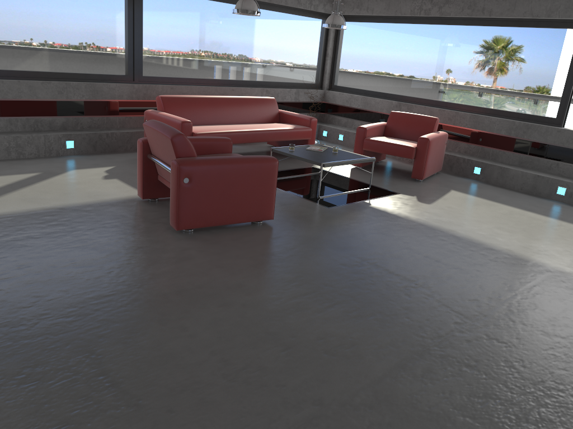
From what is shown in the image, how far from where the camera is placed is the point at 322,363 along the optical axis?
279 centimetres

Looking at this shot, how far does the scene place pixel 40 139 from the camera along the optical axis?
260 inches

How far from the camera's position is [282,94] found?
968cm

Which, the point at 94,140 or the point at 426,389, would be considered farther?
the point at 94,140

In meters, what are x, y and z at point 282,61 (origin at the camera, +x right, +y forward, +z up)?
(-0.07, 9.64, 2.97)

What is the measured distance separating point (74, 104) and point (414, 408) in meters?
6.39

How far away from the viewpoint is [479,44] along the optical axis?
8.11m

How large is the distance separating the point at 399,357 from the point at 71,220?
3192 mm

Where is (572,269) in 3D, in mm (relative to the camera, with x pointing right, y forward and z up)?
(2619, 4541, -504)

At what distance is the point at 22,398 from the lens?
231 centimetres

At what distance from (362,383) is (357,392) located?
0.30 feet

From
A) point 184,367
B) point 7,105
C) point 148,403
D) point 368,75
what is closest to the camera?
point 148,403

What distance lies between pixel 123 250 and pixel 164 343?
1403 millimetres

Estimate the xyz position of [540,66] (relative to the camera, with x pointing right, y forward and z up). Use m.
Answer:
(3.83, 7.49, 2.24)

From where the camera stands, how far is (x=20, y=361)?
2.56 metres

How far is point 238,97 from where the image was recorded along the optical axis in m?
8.08

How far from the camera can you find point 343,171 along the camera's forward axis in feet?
24.9

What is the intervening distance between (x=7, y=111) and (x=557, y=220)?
281 inches

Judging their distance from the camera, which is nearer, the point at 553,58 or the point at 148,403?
the point at 148,403

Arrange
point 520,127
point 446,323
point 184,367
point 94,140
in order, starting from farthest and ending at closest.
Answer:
point 520,127, point 94,140, point 446,323, point 184,367

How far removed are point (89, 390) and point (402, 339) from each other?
5.98 ft

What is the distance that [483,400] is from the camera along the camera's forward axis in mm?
2611

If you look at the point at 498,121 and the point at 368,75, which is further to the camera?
the point at 368,75
